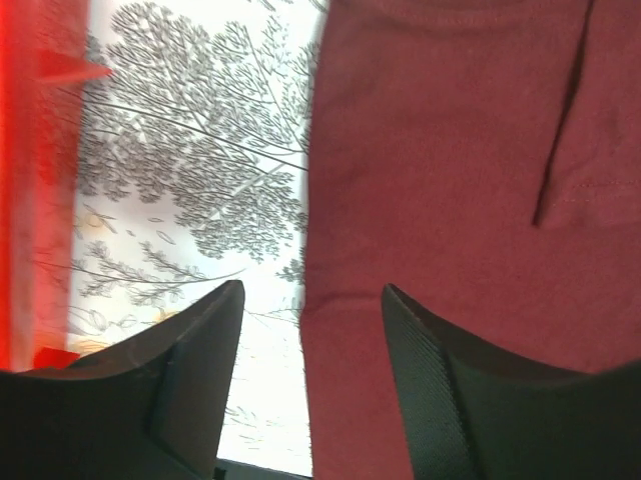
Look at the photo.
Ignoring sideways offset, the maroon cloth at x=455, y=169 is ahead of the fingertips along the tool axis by 0.05 metres.
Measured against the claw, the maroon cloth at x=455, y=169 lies right.
